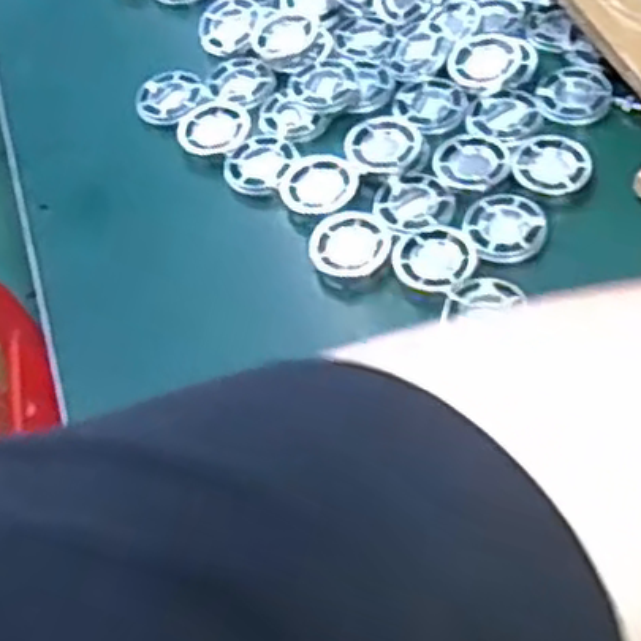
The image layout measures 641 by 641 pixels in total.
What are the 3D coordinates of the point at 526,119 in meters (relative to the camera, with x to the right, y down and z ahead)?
(0.111, -0.108, 0.544)

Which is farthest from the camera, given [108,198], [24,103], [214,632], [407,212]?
[24,103]

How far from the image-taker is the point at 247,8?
62.2 cm

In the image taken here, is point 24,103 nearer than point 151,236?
No

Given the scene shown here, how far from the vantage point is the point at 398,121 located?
53.8 cm

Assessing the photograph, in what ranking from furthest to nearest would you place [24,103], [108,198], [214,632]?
[24,103] > [108,198] > [214,632]

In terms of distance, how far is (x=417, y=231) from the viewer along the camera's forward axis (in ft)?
1.658

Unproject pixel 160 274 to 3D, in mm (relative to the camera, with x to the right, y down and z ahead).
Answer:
(-82, -24, 529)

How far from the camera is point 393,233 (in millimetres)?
507

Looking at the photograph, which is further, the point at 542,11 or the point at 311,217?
the point at 542,11

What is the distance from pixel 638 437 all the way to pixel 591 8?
402 millimetres

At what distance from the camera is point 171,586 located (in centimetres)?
14.5

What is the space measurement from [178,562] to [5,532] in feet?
0.082

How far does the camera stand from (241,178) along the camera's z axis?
54.8 centimetres

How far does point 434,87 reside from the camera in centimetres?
56.6

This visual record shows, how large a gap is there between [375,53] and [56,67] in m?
0.208

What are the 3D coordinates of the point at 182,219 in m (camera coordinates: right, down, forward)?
(-0.073, -0.054, 0.548)

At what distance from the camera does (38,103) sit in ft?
2.046

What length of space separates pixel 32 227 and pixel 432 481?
1.422 feet

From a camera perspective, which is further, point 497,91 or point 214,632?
point 497,91

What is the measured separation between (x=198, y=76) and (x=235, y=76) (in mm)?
23

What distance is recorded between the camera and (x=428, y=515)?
0.166m

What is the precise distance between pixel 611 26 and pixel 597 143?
0.064 metres
